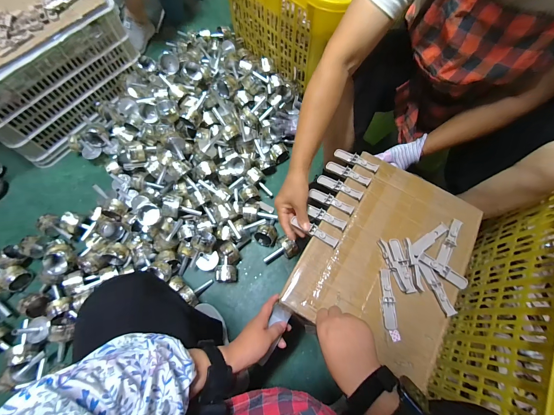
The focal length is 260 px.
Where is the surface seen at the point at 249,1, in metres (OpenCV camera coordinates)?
(-0.091, -0.686, 0.864)

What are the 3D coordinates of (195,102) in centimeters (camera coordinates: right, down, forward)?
(-25.1, -32.4, 79.3)

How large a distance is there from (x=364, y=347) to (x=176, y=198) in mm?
602

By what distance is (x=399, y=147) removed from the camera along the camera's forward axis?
0.61m

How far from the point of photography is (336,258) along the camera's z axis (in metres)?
0.49

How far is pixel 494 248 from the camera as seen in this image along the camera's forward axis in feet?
2.24

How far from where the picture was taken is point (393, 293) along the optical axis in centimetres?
45.2

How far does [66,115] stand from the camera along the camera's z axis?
84.6 cm

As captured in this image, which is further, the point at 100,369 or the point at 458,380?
the point at 458,380

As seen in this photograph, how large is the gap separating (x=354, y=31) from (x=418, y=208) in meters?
0.35

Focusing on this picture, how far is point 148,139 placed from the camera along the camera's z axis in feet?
2.61

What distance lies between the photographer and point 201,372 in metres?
0.34

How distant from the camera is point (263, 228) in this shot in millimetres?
754

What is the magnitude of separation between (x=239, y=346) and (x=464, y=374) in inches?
20.48

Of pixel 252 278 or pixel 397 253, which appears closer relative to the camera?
pixel 397 253

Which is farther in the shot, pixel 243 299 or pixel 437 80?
pixel 243 299

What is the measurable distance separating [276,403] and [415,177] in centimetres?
50.3

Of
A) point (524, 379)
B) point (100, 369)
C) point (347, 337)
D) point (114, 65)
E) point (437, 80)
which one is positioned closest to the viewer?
point (100, 369)

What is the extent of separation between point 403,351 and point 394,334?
2.9 cm

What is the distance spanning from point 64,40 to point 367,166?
898 mm

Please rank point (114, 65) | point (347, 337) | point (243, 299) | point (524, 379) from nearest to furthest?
1. point (347, 337)
2. point (524, 379)
3. point (243, 299)
4. point (114, 65)

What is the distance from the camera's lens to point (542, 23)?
39.9 cm

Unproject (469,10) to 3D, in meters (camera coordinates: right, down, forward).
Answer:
(0.324, -0.331, 0.437)
